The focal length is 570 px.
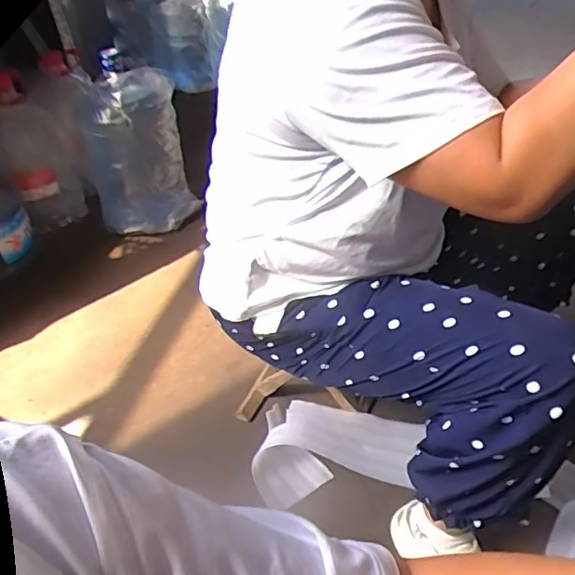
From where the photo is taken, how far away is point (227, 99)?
70.9 cm

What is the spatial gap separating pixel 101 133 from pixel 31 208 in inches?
12.21

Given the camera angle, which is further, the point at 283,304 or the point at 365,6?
the point at 283,304

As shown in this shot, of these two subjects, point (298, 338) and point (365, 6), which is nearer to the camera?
point (365, 6)

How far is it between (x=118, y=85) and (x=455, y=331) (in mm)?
1066

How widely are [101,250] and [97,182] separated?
224 millimetres

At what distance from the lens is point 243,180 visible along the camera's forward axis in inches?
28.46

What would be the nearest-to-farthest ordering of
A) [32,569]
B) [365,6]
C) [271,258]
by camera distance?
[32,569], [365,6], [271,258]

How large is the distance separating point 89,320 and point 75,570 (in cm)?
121.4

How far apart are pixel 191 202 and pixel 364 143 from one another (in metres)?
1.173

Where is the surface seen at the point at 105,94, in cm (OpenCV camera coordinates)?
(-44.4, -47.1, 138.4)

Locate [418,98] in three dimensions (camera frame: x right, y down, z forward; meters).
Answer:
(0.118, -0.171, 0.512)

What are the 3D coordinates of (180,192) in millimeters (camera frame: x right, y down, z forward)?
(-308, -273, 1626)

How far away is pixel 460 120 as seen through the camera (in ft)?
1.669

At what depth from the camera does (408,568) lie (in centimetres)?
28.9

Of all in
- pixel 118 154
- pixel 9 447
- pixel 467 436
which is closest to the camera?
pixel 9 447

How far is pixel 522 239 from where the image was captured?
2.886 ft

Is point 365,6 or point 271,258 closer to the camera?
point 365,6

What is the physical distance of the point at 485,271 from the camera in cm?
92.9

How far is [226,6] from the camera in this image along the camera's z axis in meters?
2.071

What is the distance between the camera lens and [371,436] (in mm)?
1061

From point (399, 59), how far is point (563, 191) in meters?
0.191

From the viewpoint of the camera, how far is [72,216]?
1.617m
